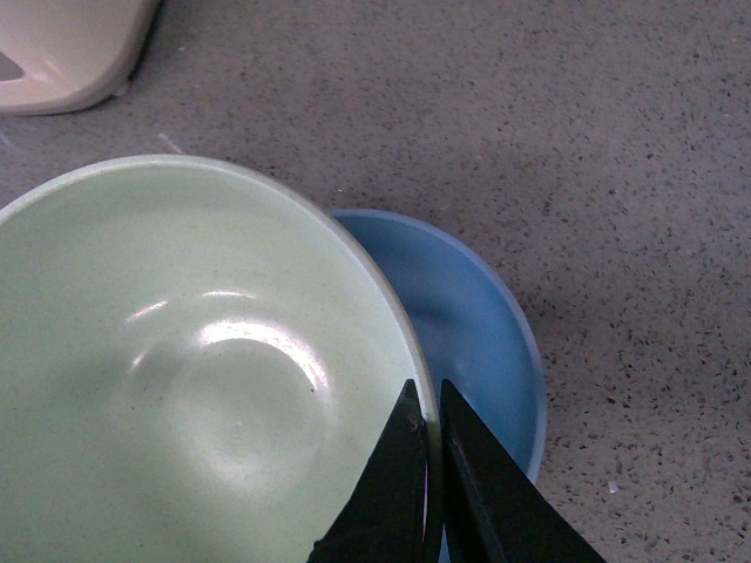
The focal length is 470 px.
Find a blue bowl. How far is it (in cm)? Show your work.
Pixel: (471, 290)
Endpoints: (399, 215), (542, 456)
Size in the image = sqrt((542 - 399)^2 + (456 - 215)^2) = 280 px
Actual size ≈ 8.6 cm
Depth = focal length * actual size / size in the image = 470 * 8.6 / 280 = 14.4 cm
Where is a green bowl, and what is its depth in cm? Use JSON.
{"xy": [209, 352], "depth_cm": 14.4}
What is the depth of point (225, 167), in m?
0.09
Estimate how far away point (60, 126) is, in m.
0.27
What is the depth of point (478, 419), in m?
0.09
